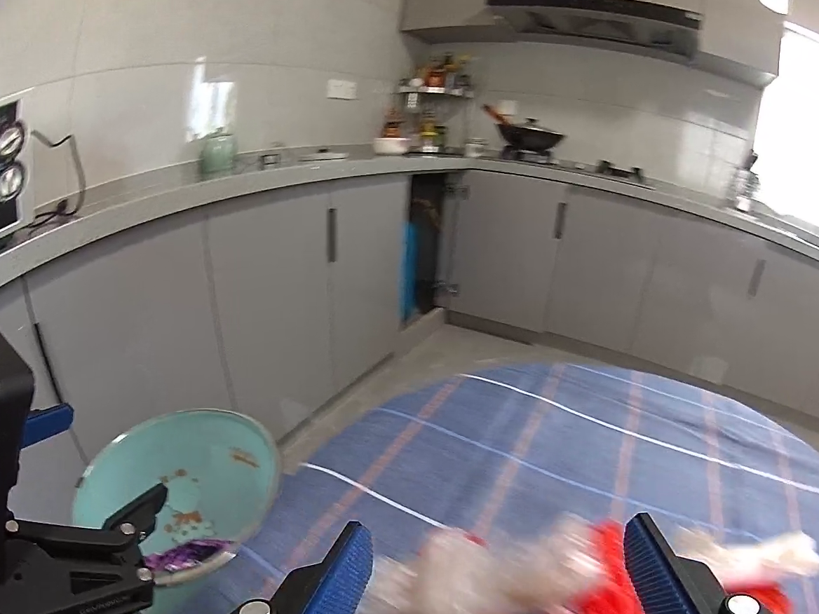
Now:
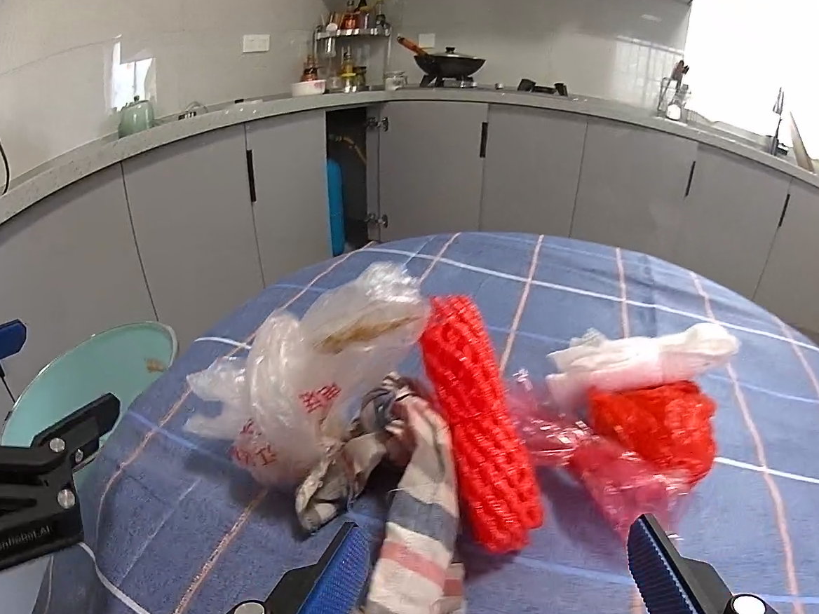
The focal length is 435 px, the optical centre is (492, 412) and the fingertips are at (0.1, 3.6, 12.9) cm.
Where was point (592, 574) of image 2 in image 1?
out of view
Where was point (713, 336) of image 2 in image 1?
[803, 558]
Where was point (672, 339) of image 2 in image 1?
[768, 552]
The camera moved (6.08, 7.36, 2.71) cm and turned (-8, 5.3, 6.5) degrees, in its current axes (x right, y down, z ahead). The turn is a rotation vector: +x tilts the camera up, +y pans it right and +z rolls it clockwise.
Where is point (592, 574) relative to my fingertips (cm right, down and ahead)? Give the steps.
Same point in image 1: out of view, so can't triangulate
Depth ≈ 18.1 cm
Right of the camera ≈ 4.5 cm
Down from the camera ≈ 7.2 cm
From the fingertips = (right, down, depth) − fingertips = (4.5, 7.2, 18.1) − (0.1, 3.6, 12.9) = (4.4, 3.6, 5.2) cm
Would the fingertips close on that exact spot? no
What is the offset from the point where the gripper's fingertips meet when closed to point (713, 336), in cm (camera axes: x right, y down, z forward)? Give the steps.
Same point in image 1: (803, 558)
Lens distortion: too large to triangulate
Depth ≈ 20.5 cm
Right of the camera ≈ 11.6 cm
Down from the camera ≈ -4.0 cm
From the fingertips = (right, down, depth) − fingertips = (11.6, -4.0, 20.5) − (0.1, 3.6, 12.9) = (11.5, -7.6, 7.6) cm
Would the fingertips close on that exact spot? no
